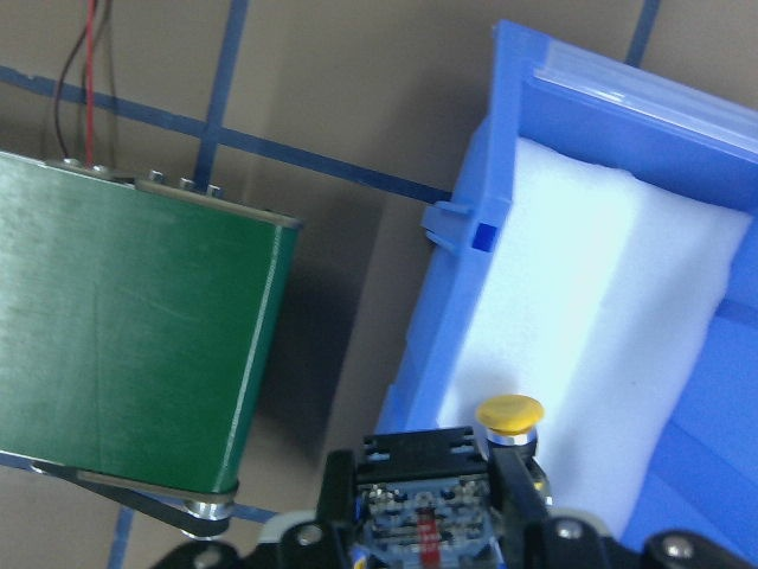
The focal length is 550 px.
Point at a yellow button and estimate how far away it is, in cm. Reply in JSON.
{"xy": [509, 415], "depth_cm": 31.3}
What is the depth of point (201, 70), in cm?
32.6
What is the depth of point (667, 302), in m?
0.337
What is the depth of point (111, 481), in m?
0.290
